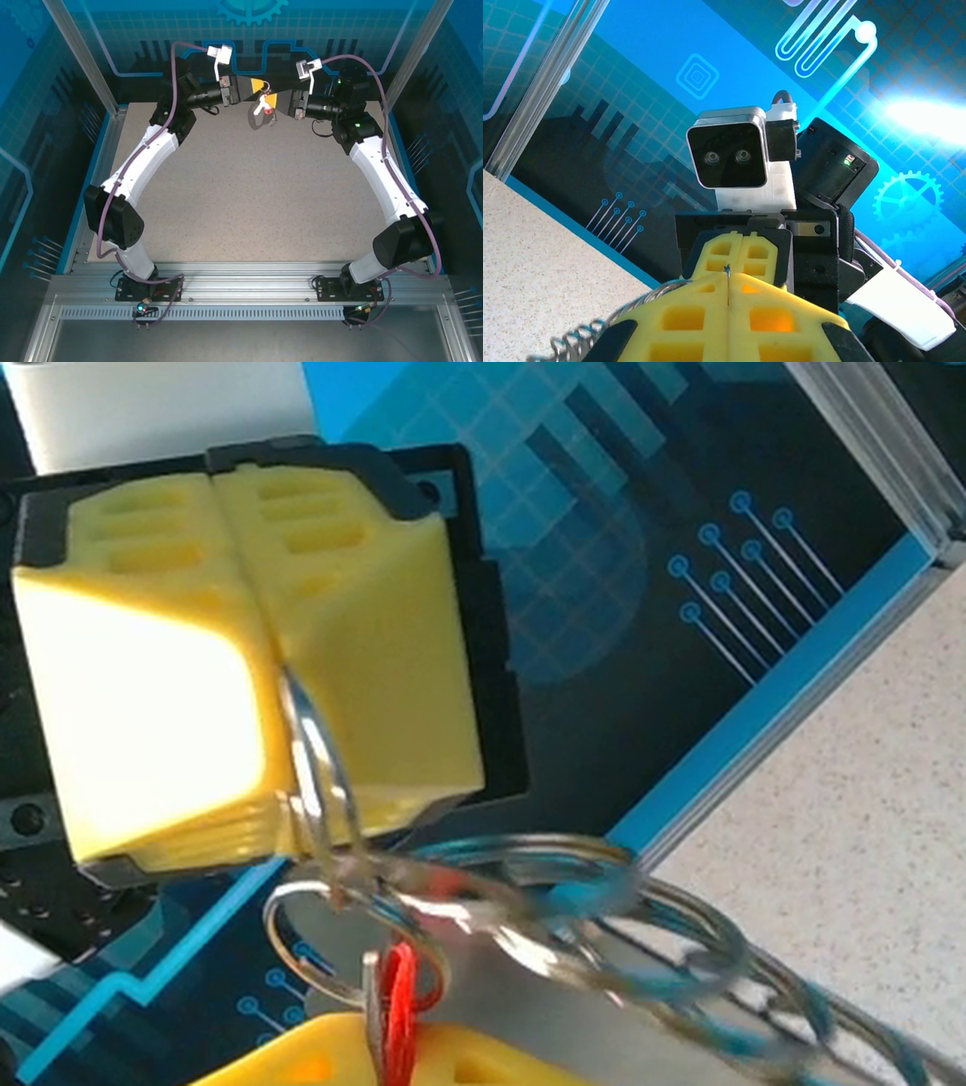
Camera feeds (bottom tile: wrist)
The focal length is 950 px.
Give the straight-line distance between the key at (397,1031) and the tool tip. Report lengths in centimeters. approx. 1.1 cm
